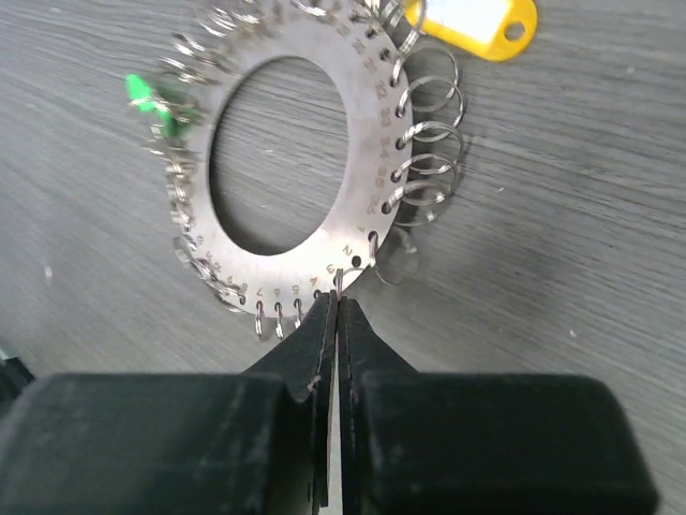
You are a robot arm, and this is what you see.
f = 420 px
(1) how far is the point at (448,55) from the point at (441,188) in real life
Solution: 1.8 inches
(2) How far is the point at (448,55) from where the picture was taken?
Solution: 5.8 inches
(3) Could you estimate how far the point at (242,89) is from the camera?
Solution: 7.9 inches
